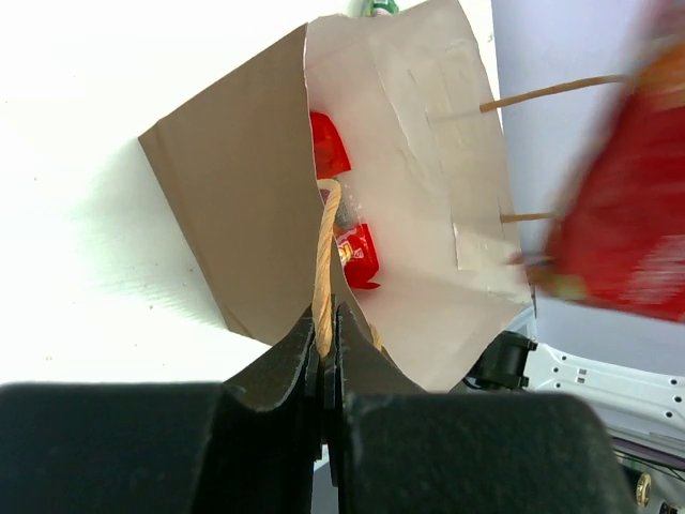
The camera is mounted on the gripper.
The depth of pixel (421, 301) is 31.8 centimeters.
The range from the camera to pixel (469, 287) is 31.1 centimeters.
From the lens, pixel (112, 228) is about 35.7 centimeters away.
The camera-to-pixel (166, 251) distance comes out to 38.7 centimeters.
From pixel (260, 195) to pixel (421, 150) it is 12.5 centimeters.
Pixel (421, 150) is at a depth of 30.0 centimeters.
